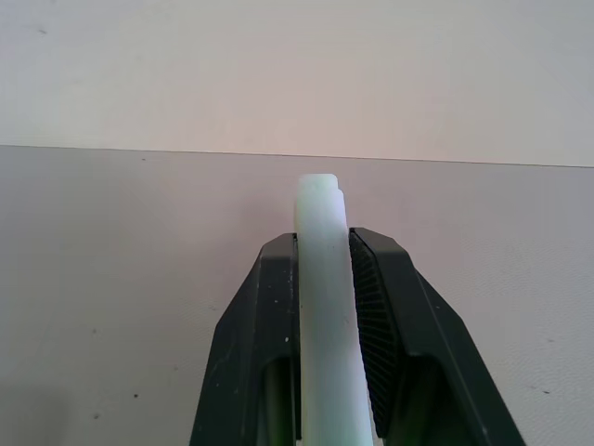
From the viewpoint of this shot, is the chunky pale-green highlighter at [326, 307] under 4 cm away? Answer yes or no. no
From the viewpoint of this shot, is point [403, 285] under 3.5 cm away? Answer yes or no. no
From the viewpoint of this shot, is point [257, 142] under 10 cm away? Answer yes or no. no
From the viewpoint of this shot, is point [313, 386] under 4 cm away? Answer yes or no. no
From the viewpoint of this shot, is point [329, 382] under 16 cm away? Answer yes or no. yes
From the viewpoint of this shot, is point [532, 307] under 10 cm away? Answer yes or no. no
